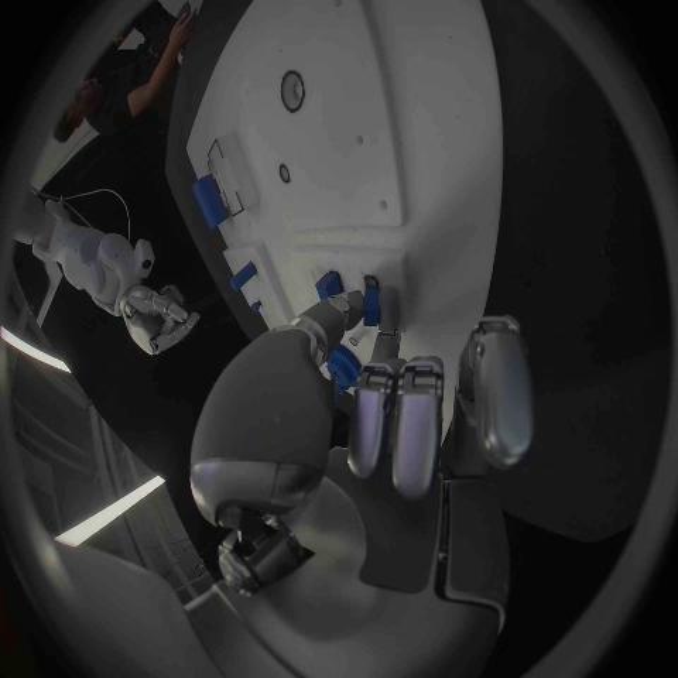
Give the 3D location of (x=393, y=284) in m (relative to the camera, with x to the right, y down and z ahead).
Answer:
(0.035, -0.030, 0.125)

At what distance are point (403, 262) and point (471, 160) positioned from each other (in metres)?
0.062

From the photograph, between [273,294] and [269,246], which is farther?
[273,294]

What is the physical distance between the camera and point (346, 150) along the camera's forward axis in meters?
0.087

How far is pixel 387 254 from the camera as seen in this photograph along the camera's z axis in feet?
0.378

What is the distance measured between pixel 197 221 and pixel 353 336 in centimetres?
52.2

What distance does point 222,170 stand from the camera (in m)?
0.150

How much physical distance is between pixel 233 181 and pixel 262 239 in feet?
0.241

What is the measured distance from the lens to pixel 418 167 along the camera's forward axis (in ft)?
0.256

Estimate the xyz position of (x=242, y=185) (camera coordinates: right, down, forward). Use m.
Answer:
(-0.101, -0.126, 0.155)

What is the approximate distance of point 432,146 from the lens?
67mm

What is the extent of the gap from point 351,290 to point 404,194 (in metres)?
0.078

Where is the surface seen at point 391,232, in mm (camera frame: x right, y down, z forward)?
(32, -55, 112)

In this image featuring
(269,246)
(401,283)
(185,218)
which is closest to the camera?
(401,283)

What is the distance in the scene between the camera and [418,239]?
4.04 inches

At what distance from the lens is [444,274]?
10.4cm

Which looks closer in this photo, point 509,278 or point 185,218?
point 509,278

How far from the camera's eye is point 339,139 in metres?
0.085

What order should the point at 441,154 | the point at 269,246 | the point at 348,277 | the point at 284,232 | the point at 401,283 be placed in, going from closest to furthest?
the point at 441,154 < the point at 401,283 < the point at 348,277 < the point at 284,232 < the point at 269,246

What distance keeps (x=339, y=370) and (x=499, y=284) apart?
0.186 meters

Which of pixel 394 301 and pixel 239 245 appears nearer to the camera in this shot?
pixel 394 301

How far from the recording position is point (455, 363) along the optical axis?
13.6cm

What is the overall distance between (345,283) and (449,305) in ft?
0.271
